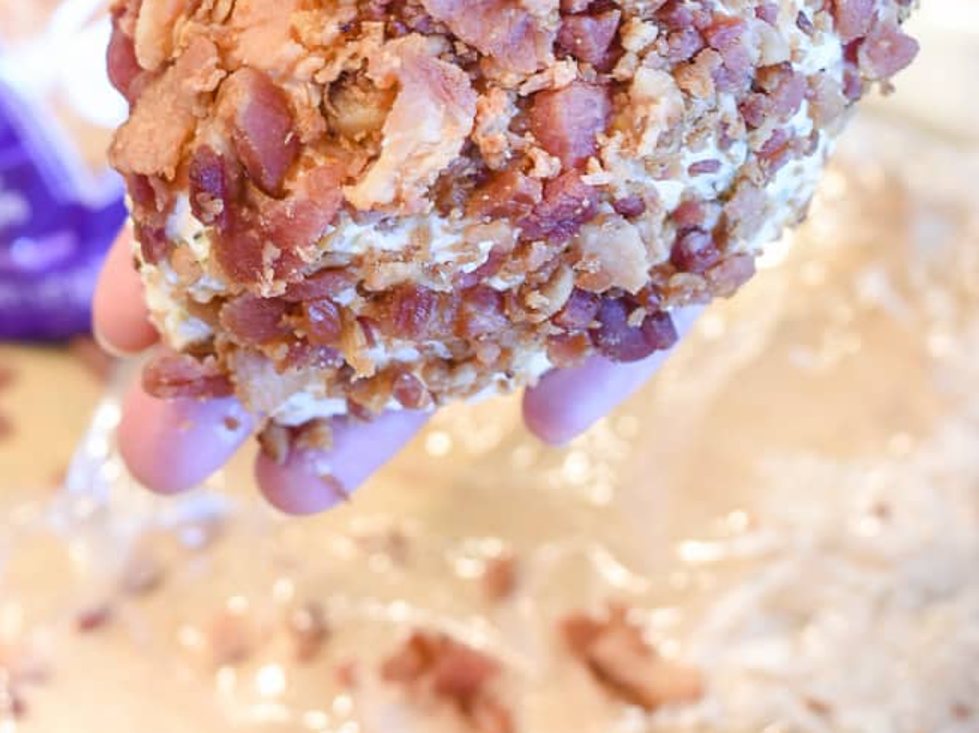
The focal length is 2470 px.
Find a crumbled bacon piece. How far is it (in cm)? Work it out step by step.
Location: (416, 123)
Endpoints: (386, 204), (438, 56)
Size in the image = sqrt((438 - 386)^2 + (204 - 56)^2) = 157 px
Real size ≈ 1.9 cm
Depth = focal length * real size / size in the image = 2470 * 1.9 / 157 = 29.9 cm
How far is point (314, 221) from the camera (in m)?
0.303
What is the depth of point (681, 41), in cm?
30.9
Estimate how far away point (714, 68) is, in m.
0.310
